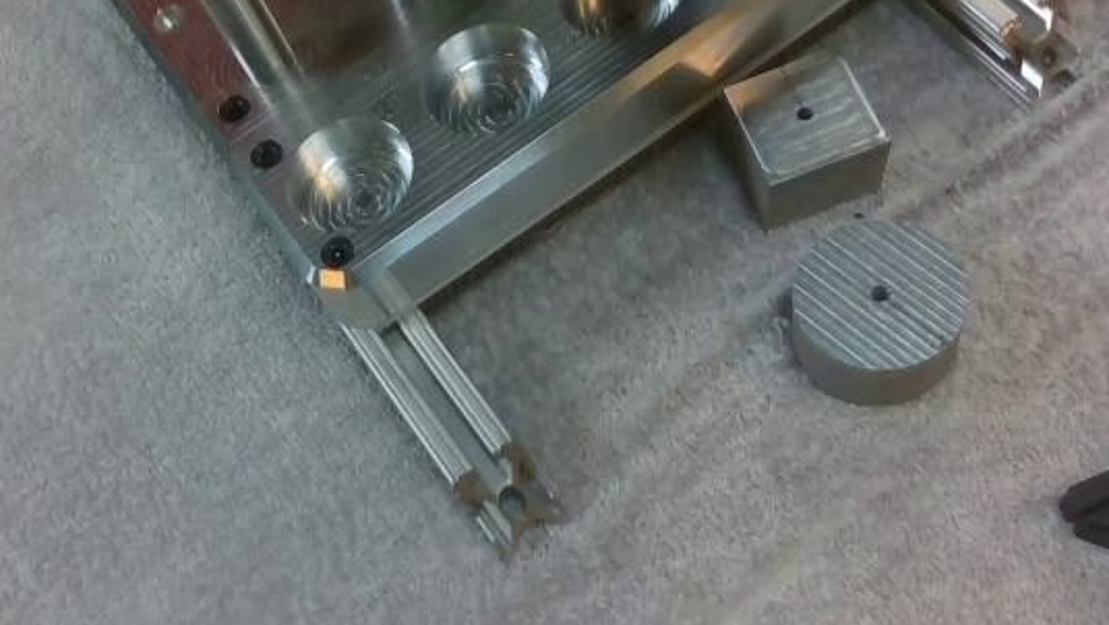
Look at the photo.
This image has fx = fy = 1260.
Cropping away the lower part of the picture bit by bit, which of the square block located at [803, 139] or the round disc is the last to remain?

the square block

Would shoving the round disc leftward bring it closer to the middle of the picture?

yes

